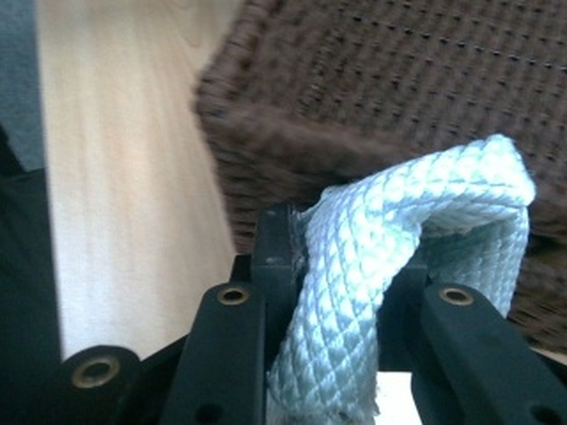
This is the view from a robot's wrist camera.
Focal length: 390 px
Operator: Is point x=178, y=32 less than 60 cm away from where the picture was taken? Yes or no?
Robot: Yes.
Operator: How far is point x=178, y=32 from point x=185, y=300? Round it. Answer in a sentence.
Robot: Between point x=178, y=32 and point x=185, y=300, the distance is 18 cm.
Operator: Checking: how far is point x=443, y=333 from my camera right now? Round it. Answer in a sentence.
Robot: From the viewpoint of this photo, point x=443, y=333 is 6 cm away.
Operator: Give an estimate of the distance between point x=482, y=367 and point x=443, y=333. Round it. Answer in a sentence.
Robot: Between point x=482, y=367 and point x=443, y=333, the distance is 1 cm.
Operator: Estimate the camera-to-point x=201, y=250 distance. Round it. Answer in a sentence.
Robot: Relative to the camera, point x=201, y=250 sits at a depth of 20 cm.
